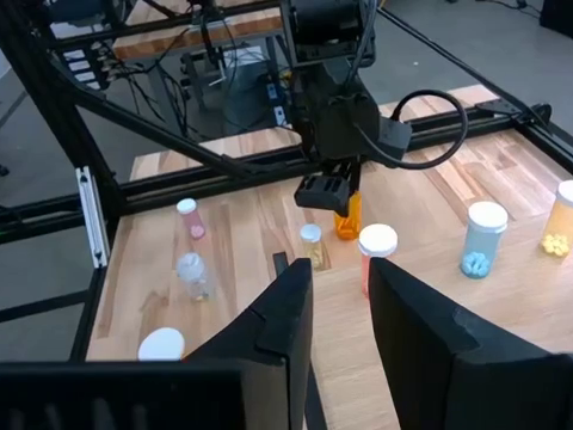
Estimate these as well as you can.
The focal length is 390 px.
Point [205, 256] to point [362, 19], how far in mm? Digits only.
380
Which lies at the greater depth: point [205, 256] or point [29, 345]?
point [29, 345]
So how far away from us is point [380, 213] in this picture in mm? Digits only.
584
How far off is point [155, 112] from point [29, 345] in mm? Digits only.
1080
